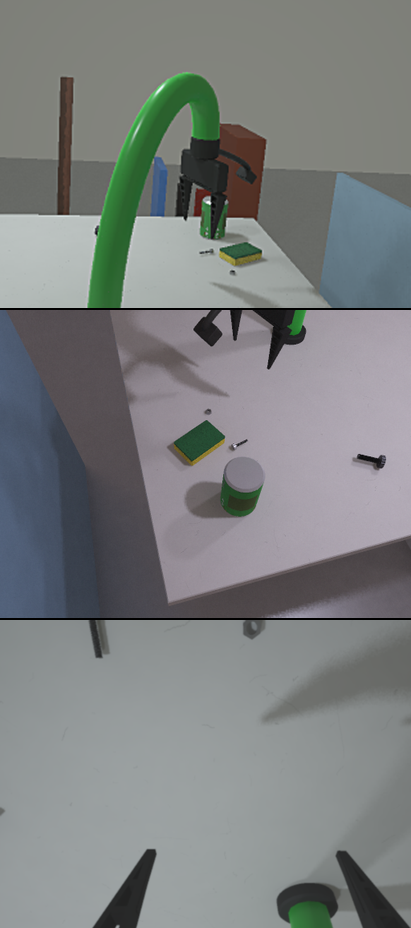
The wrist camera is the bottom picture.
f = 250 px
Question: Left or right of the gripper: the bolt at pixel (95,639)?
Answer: Left!

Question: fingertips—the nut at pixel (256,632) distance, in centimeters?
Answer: That's about 15.9 centimeters.

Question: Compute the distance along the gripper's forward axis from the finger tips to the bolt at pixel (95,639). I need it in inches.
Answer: Around 4.8 inches to go.

